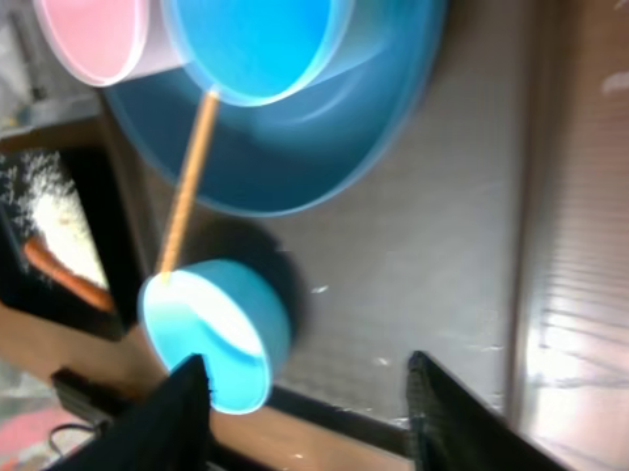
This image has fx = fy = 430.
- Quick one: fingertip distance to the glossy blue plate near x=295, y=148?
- Something like 176 mm.
